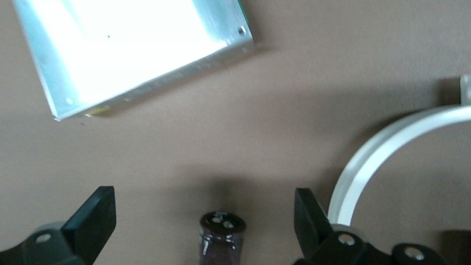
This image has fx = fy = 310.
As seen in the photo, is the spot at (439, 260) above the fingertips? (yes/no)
No.
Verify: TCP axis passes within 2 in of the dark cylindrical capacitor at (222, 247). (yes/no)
Yes
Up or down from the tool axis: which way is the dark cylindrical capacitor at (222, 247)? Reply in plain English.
In the gripper's frame, the vertical direction toward the dark cylindrical capacitor at (222, 247) is down.
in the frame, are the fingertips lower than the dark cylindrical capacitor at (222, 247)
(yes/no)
No.
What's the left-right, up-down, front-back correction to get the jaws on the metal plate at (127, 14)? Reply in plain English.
Head 1.8 in left, 4.1 in up and 1.0 in forward.
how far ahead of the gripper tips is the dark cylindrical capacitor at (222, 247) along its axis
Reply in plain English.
Estimated 0.6 in.
